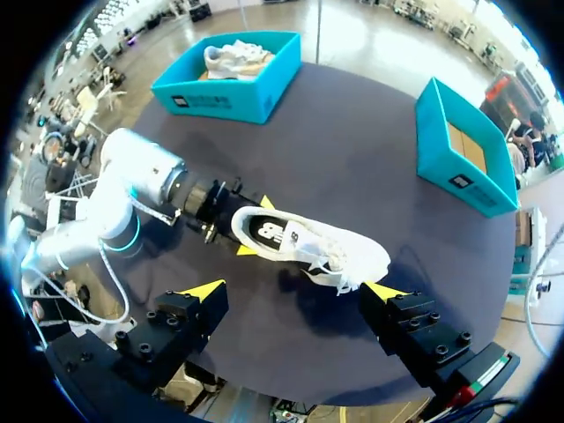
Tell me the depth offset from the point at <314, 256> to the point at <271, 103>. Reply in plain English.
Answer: 13.9 cm more distance.
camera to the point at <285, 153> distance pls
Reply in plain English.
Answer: Depth: 40.5 cm.
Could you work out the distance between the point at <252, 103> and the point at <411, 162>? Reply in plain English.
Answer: 41.2 cm or so.
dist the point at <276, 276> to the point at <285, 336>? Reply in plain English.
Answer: About 13.4 cm apart.
